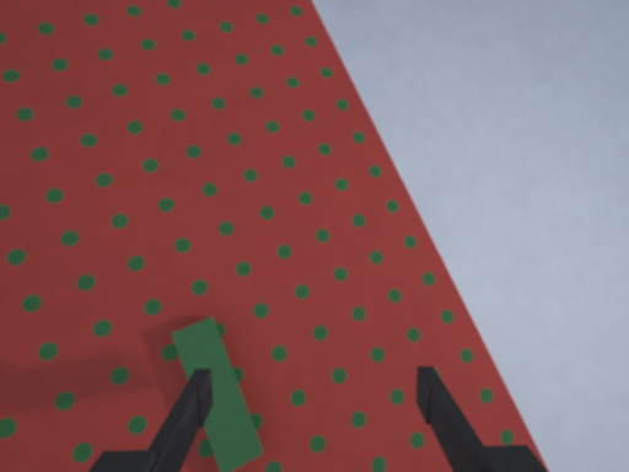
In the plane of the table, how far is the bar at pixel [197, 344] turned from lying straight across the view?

Roughly 67 deg.

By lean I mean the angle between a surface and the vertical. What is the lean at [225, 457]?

Roughly 90 deg.

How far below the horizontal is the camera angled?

Roughly 73 deg.

